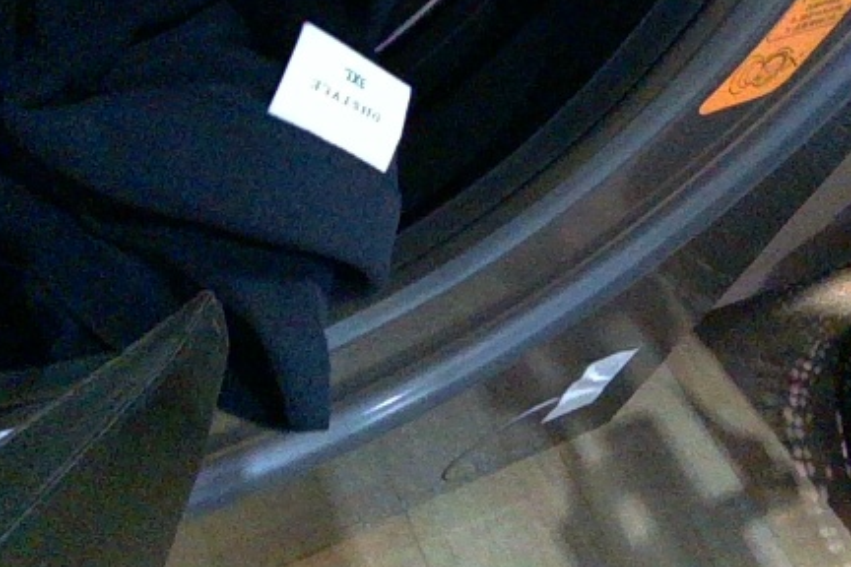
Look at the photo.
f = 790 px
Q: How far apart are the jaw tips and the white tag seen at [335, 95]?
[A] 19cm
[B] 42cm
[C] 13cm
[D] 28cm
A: [C]
